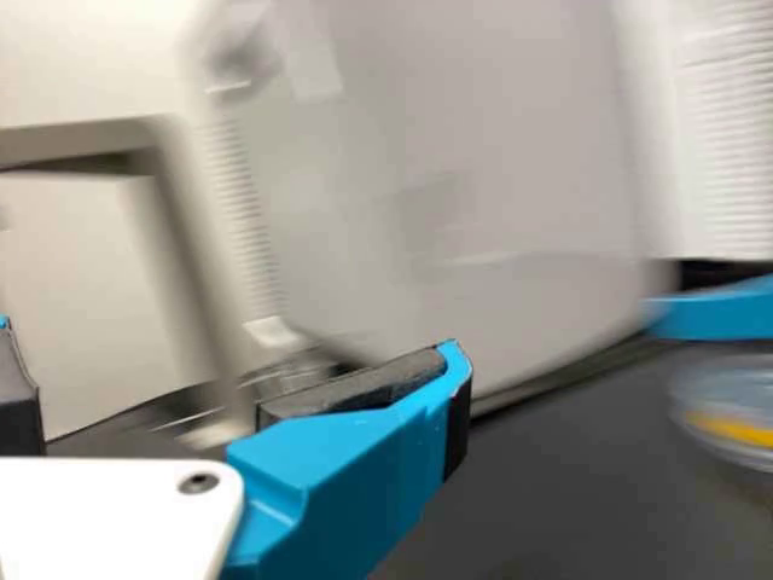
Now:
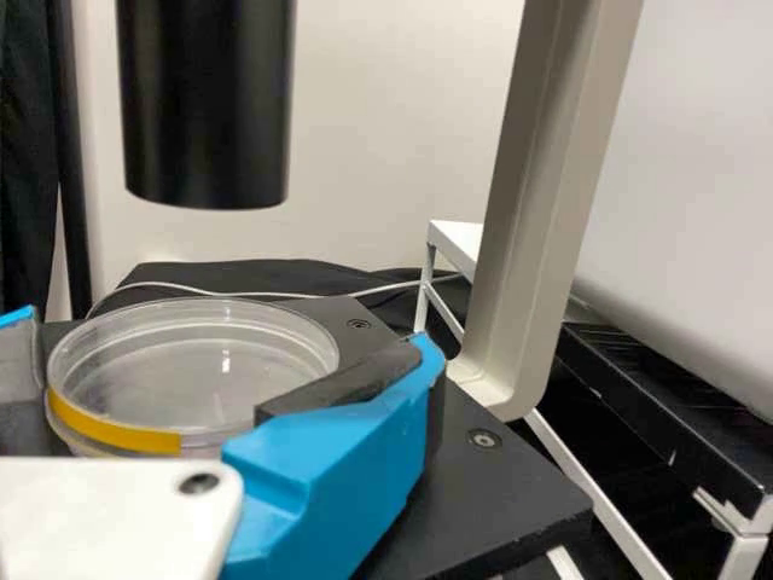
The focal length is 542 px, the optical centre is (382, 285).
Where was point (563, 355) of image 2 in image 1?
hidden
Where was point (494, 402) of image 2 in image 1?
hidden
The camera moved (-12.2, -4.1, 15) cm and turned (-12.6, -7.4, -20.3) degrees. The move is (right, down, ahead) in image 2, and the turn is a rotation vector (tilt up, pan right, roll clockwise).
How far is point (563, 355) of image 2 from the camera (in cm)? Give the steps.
Match in image 1: hidden, so can't triangulate
Depth by eye ≈ 36.4 cm
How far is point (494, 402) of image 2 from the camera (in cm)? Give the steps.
Match in image 1: hidden, so can't triangulate
Depth by eye ≈ 24.5 cm
